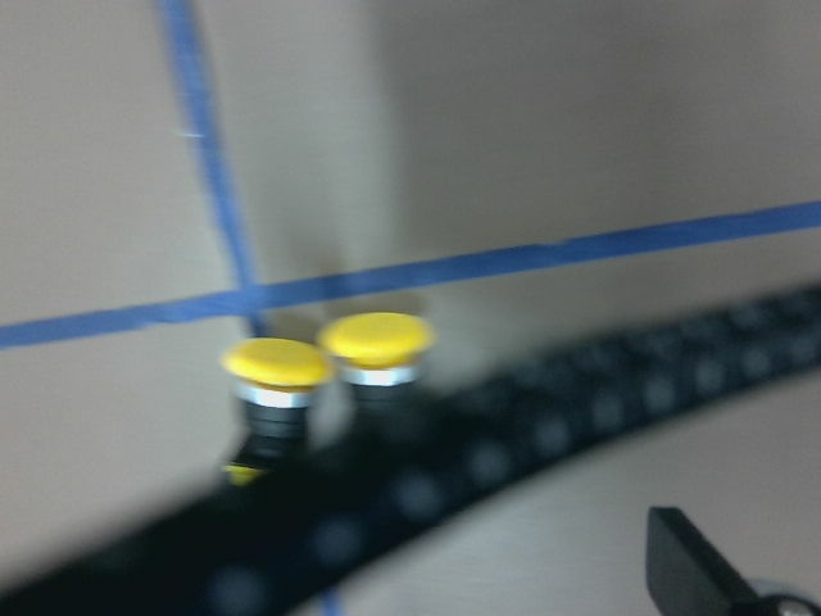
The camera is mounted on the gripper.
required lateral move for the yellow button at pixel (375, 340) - Left
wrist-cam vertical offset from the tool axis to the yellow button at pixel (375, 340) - 3.7 cm up
